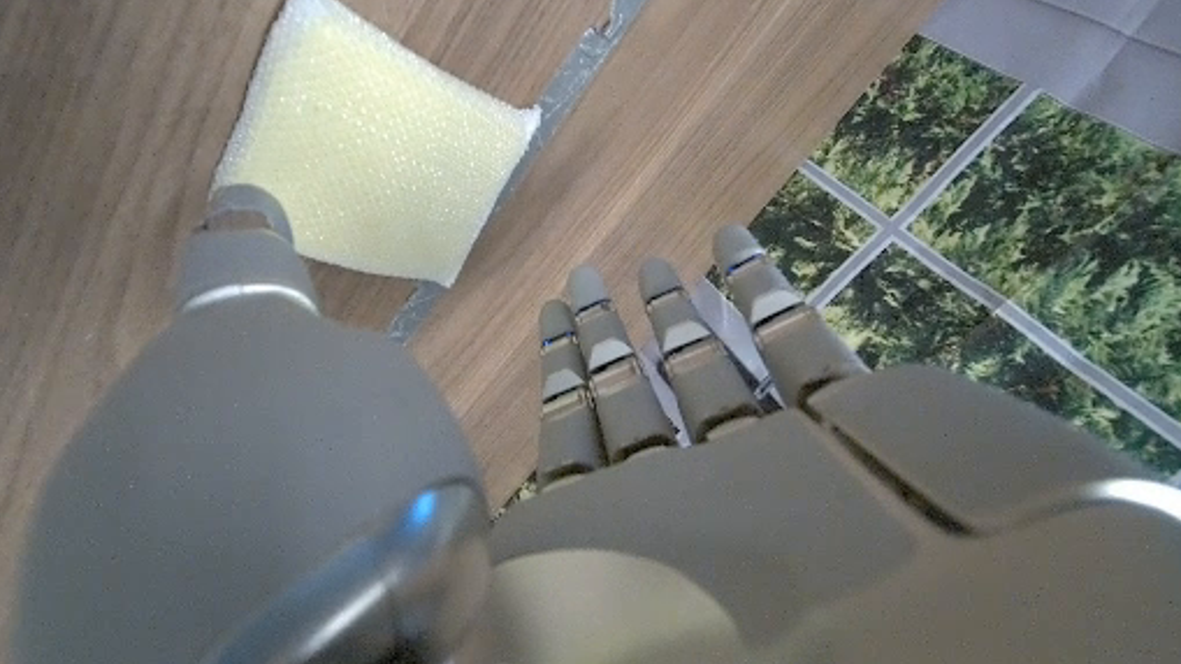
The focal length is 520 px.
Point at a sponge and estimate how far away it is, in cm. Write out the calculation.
Pixel: (374, 161)
Edge pixels: (249, 84), (485, 218)
Size in pixels = √((485 − 249)² + (218 − 84)²) = 271 px
True size ≈ 9.5 cm
Distance from the camera = focal length × true size / size in pixels = 520 × 9.5 / 271 = 18.2 cm
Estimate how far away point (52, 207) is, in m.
0.144
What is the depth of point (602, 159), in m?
0.268
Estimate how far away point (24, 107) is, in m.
0.127
